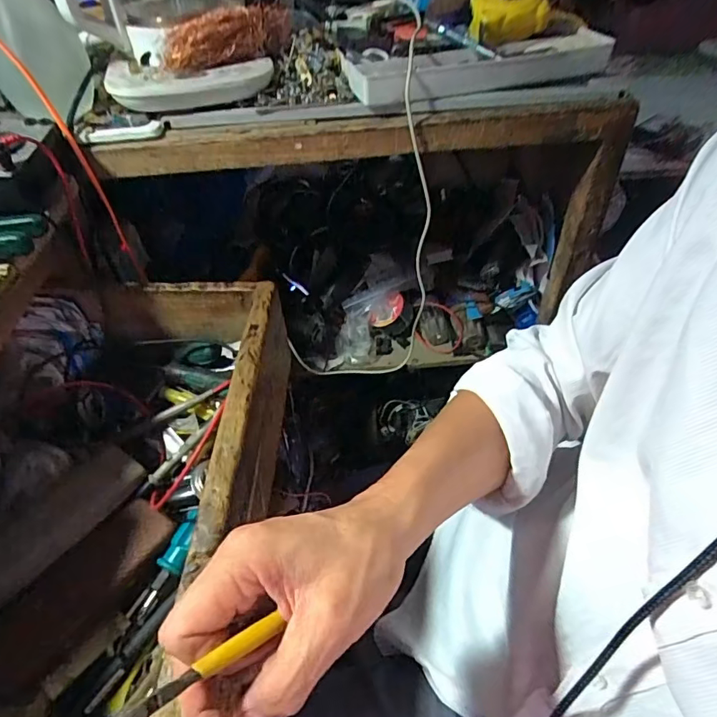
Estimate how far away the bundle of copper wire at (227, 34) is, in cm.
51.3
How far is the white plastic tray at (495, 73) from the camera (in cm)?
50.4
